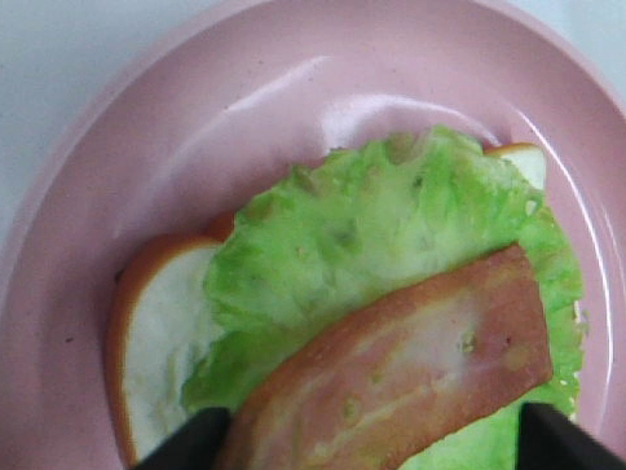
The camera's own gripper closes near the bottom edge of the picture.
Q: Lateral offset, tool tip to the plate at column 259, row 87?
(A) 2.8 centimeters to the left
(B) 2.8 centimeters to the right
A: A
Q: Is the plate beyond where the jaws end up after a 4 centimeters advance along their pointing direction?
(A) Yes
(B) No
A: A
